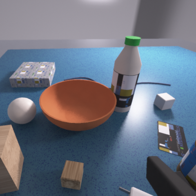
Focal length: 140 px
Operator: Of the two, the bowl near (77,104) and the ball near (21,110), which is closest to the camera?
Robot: It looks like the ball is nearer.
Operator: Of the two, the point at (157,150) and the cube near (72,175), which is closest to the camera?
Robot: It looks like the cube near (72,175) is nearer.
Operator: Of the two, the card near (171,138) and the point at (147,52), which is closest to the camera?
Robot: It looks like the card near (171,138) is nearer.
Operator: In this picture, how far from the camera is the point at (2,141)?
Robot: Around 16.4cm.
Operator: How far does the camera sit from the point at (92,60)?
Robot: Close to 67.2cm.
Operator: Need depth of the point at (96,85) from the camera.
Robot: Around 36.6cm.
